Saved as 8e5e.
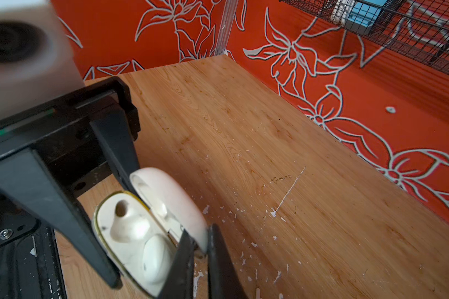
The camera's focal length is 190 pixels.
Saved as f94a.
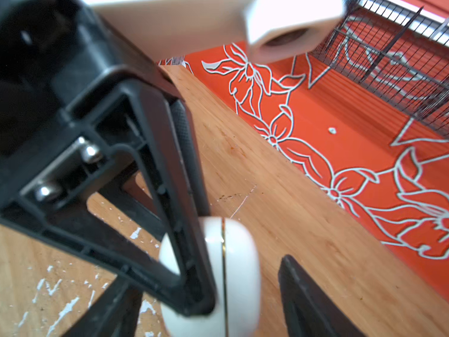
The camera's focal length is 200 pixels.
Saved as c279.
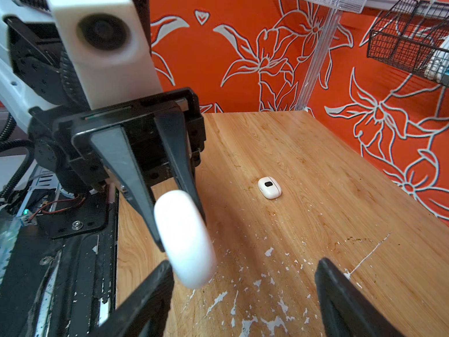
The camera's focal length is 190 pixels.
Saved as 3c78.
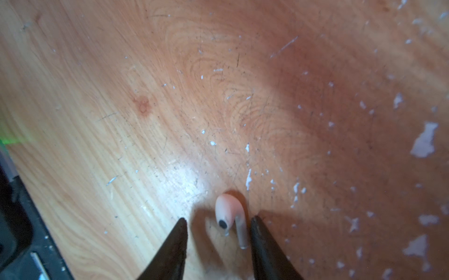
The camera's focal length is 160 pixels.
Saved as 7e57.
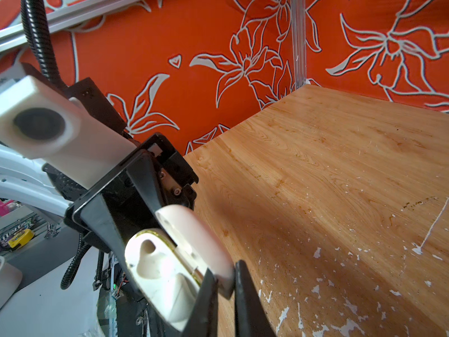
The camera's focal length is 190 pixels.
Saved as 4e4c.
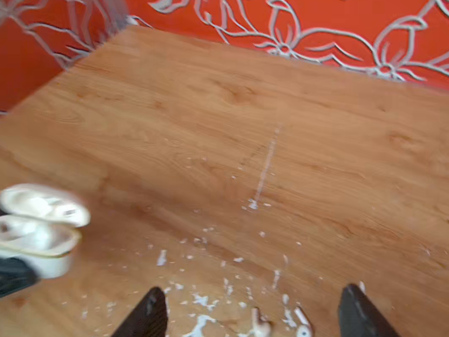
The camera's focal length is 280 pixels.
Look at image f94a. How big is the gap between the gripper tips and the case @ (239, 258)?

18 mm

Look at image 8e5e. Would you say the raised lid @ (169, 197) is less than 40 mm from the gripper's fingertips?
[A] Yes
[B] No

[A] Yes

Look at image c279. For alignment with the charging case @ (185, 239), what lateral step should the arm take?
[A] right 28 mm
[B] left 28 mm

[B] left 28 mm

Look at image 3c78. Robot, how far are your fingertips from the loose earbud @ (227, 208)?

11 mm

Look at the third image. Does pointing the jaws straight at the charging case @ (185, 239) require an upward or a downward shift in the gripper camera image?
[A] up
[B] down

[A] up

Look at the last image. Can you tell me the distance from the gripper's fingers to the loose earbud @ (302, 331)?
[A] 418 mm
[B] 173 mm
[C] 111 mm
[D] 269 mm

[D] 269 mm

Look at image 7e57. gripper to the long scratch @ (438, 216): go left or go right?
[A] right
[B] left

[A] right

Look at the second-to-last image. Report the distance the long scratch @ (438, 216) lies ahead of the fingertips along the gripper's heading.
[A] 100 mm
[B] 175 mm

[B] 175 mm

